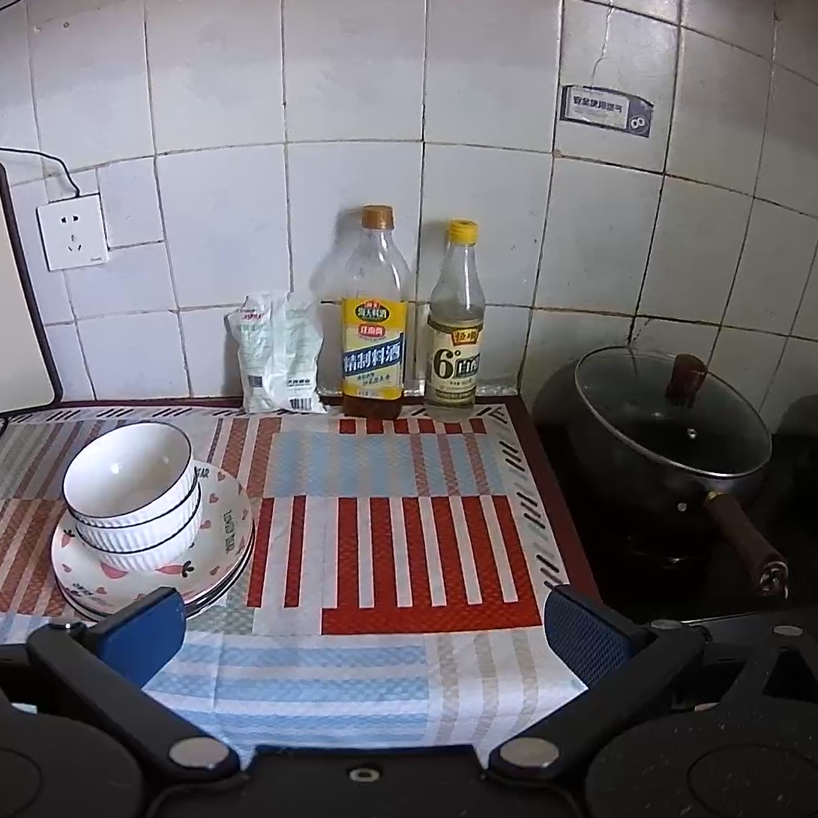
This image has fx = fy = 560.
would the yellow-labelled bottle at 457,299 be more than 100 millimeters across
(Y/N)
N
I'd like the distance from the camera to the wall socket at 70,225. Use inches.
22.4 inches
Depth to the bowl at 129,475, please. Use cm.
46.8 centimeters
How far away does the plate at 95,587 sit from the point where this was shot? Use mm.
453 millimeters
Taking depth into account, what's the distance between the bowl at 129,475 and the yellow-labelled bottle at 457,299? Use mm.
395 millimeters
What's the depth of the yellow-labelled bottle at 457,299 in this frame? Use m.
0.602 meters
